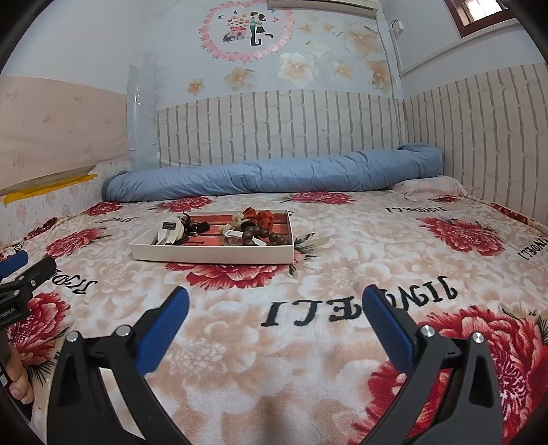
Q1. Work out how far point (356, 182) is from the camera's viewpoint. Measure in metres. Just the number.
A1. 0.924

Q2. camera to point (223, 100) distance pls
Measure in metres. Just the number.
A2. 1.226

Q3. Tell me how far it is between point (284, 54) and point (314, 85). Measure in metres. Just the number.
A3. 0.319

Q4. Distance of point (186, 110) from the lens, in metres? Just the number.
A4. 1.241

